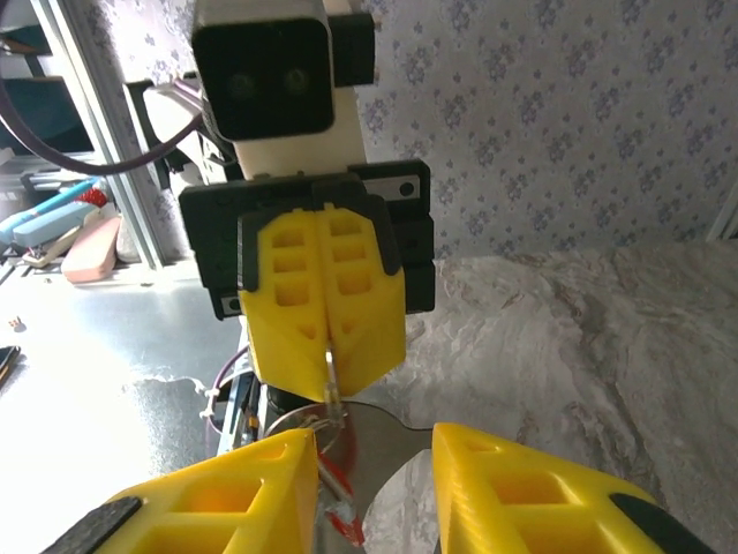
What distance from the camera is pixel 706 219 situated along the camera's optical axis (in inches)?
32.21

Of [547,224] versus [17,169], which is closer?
[547,224]

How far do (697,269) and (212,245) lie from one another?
78.9cm

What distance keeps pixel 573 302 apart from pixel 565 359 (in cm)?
11.7

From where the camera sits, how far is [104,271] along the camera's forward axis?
2.398 feet

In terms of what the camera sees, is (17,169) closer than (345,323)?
No

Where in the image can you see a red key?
[346, 522]

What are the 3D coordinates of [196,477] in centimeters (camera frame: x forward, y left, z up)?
(7.1, 2.8, -3.2)

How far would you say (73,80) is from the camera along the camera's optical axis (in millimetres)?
571

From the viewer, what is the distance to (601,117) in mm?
682

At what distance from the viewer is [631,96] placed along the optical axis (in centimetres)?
66.8

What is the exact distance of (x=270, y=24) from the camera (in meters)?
0.133

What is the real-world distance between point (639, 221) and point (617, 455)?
1.641 ft

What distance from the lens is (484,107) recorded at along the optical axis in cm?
65.9

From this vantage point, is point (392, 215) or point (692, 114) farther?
point (692, 114)

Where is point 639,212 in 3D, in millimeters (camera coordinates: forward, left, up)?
(796, -479, 115)

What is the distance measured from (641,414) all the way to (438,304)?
0.286m

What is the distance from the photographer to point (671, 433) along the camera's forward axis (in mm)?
485

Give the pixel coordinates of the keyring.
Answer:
[330, 375]
